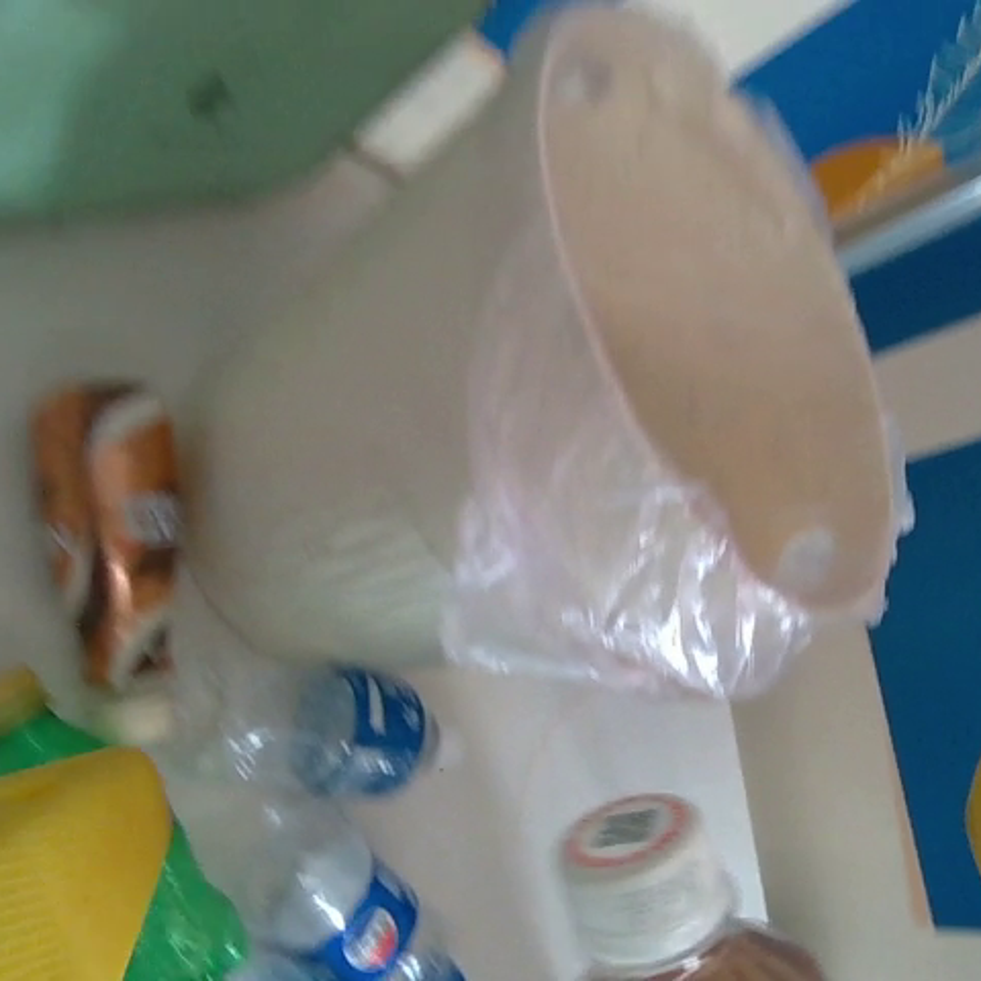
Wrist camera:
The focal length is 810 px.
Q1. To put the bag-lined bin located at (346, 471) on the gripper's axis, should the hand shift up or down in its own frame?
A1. Down.

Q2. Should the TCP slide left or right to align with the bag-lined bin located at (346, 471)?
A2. Left.

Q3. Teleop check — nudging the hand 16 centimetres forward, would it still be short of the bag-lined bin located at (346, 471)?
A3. Yes.

